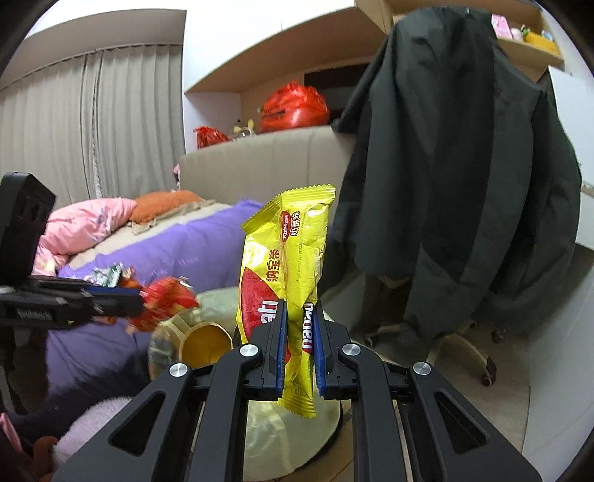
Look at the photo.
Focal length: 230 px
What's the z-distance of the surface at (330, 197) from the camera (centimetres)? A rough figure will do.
12

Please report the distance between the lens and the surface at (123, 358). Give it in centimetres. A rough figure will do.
26

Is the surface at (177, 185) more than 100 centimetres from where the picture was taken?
yep

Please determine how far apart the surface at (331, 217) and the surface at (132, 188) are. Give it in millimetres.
2161

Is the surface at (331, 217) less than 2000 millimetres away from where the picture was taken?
yep

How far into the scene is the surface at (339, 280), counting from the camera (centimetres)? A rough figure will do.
75

